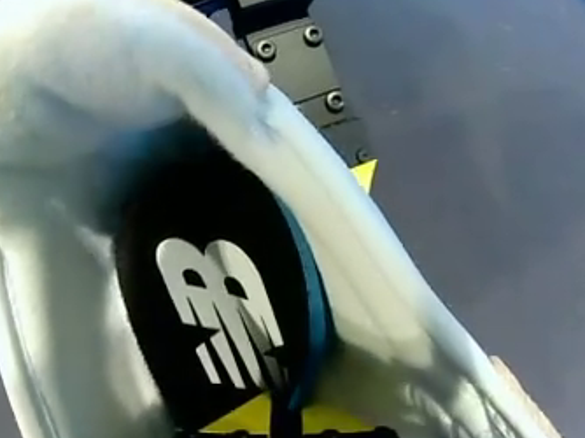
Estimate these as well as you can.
the black insole at column 219, row 305 depth: 0.107 m.
depth to the surface at column 543, row 41: 0.185 m.
real distance the black insole at column 219, row 305 to the surface at column 349, row 146: 0.059 m.
the surface at column 342, row 41 camera distance: 0.170 m.
camera range to the surface at column 349, row 146: 0.098 m.
